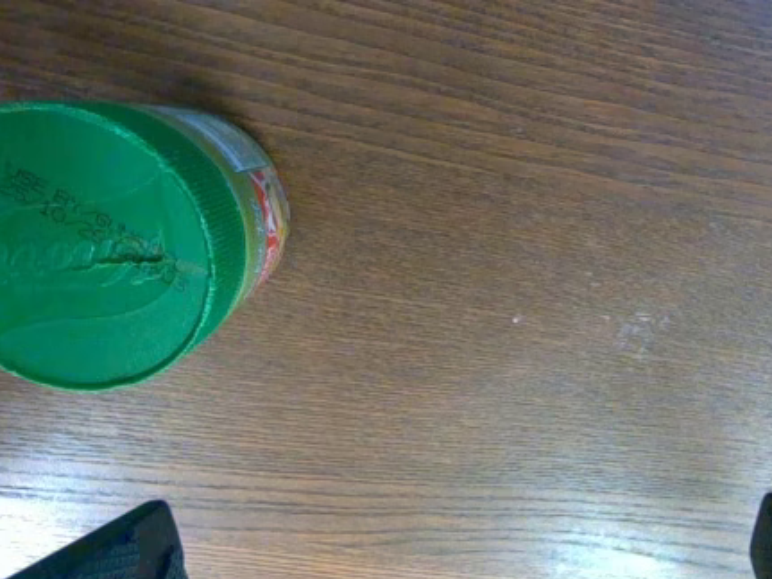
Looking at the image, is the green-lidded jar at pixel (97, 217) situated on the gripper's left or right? left
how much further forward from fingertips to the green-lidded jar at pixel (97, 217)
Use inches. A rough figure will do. around 2in
